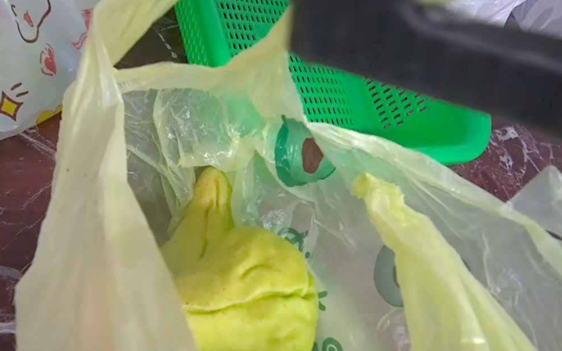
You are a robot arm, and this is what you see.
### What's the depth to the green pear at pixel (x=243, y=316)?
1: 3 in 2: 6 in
2: 6 in

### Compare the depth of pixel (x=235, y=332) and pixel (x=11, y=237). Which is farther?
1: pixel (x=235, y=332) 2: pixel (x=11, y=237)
2: pixel (x=11, y=237)

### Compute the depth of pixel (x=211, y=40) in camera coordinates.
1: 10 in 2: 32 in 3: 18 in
1: 10 in

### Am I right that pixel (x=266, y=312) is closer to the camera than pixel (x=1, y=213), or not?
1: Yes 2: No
1: Yes

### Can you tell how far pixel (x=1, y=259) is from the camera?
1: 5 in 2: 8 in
2: 8 in

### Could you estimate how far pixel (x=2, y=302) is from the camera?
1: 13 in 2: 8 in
2: 8 in

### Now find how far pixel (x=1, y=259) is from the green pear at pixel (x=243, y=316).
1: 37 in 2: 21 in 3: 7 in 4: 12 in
3: 7 in

